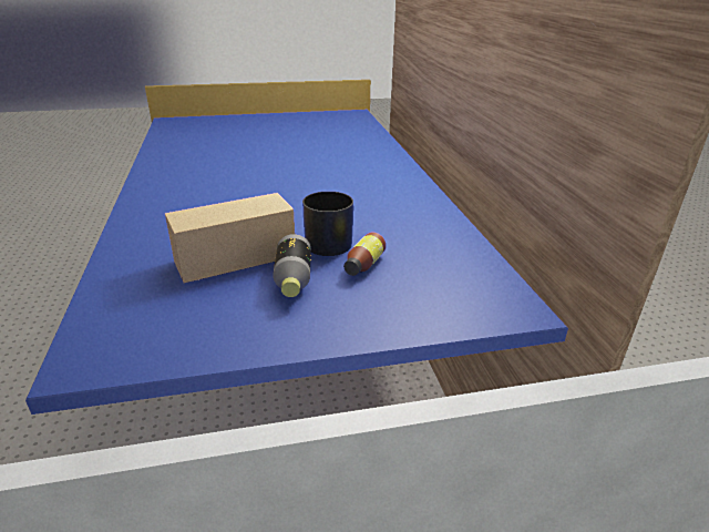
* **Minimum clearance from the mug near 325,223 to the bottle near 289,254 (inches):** 1.3
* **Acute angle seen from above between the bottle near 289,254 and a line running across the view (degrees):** 87
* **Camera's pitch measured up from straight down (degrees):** 59
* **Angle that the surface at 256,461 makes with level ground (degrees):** 90
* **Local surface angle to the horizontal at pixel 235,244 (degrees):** 90
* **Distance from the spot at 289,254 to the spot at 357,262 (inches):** 4.8
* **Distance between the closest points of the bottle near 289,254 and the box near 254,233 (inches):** 0.5
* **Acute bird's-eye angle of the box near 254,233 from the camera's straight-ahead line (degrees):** 62
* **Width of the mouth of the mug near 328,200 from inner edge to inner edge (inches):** 3.7
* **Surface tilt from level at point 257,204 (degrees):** 0
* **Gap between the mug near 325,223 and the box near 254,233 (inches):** 1.1
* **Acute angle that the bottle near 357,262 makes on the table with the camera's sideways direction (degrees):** 64
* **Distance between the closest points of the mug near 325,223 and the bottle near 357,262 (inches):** 1.0
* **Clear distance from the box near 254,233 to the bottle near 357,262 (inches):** 4.2
